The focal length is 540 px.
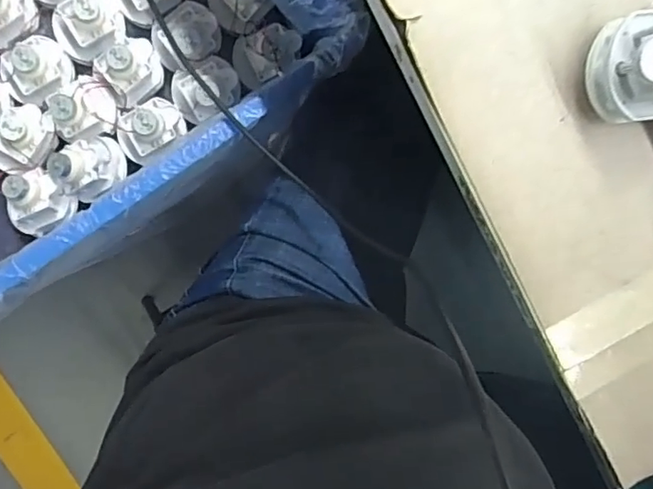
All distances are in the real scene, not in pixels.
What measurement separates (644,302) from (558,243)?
2.70 inches

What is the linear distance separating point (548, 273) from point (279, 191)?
246mm

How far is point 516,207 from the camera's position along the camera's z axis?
0.347 metres

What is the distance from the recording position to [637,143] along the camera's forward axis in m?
0.357

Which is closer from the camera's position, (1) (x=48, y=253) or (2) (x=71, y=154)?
(1) (x=48, y=253)

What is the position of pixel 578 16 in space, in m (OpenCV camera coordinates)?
(0.139, -0.129, 0.339)

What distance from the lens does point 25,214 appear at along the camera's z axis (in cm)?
51.5

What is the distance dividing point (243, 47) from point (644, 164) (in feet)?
1.206

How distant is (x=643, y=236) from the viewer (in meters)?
0.366

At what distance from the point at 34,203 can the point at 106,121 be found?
0.112 m

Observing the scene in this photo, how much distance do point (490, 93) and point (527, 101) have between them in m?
0.023

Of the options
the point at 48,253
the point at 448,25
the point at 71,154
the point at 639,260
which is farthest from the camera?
the point at 71,154

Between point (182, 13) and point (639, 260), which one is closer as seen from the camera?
point (639, 260)

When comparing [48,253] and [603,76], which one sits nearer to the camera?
[603,76]

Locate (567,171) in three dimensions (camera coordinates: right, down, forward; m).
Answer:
(0.139, -0.043, 0.350)

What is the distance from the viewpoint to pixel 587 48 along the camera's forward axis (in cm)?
33.8

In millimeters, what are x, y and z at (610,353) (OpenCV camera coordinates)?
(177, 71, 377)

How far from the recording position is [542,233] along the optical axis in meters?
0.353

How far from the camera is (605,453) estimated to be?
1.259ft

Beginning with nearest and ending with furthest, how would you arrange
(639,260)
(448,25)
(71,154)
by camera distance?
(448,25), (639,260), (71,154)

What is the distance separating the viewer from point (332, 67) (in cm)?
48.6

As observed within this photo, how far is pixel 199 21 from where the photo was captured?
52.4 centimetres

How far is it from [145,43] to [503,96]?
14.06 inches
